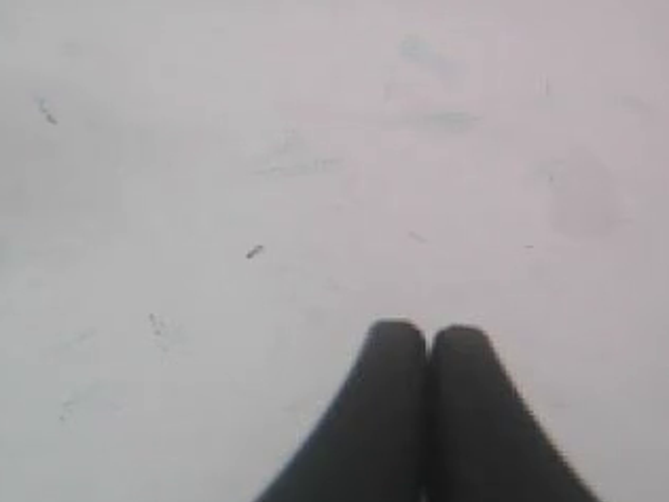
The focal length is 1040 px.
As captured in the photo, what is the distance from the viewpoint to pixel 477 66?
1.270 feet

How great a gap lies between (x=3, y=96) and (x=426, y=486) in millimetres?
289

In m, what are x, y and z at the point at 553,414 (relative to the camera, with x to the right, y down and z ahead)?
(0.056, 0.041, 0.269)

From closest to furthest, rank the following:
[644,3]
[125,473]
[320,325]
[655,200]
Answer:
[125,473], [320,325], [655,200], [644,3]

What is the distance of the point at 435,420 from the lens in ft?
0.319

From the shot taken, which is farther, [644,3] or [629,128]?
[644,3]

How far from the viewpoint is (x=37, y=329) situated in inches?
11.12

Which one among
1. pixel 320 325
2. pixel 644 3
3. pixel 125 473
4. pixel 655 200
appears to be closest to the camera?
pixel 125 473

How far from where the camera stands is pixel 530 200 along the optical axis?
0.332 metres

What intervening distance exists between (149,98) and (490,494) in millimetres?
293

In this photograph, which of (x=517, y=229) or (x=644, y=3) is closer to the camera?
(x=517, y=229)

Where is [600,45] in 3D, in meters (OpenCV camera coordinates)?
(0.106, -0.082, 0.406)

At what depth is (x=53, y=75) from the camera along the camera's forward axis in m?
0.365

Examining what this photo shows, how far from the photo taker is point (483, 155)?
1.137ft

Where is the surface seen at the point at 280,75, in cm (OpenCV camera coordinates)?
(-2.0, -6.3, 37.4)

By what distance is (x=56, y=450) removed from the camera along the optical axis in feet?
0.841

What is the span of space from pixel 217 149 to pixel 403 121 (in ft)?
0.213

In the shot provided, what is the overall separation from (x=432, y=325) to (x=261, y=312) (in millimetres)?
47

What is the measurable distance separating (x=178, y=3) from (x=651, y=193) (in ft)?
0.639

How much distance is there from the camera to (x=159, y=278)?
297 mm

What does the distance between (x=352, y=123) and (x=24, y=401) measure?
0.143m

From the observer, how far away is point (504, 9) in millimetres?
421

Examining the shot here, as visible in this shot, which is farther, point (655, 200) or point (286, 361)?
point (655, 200)
